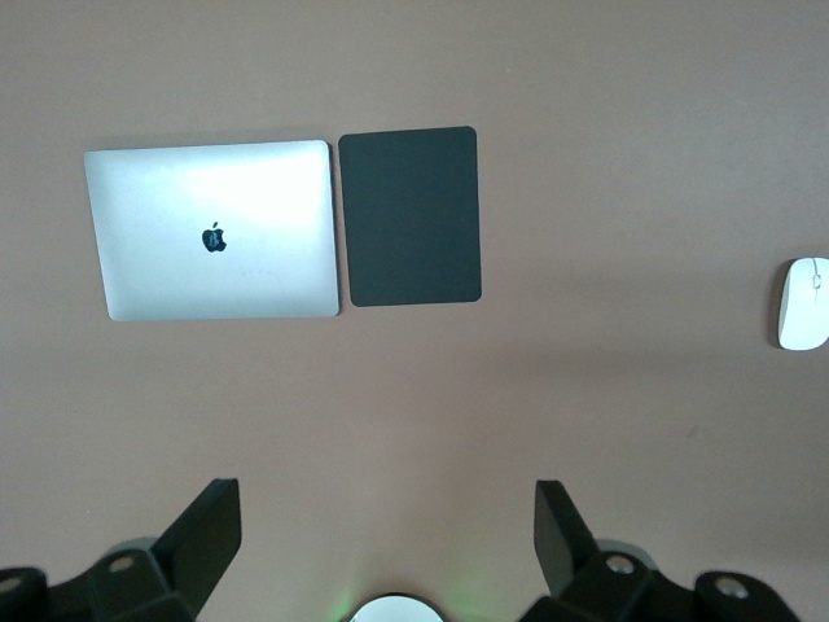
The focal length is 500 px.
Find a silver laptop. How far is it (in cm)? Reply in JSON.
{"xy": [211, 232], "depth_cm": 61.8}
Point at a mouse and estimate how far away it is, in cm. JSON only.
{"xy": [805, 307], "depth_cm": 58.8}
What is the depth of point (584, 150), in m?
0.585
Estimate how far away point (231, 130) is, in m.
0.599
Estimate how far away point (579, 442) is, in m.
0.659
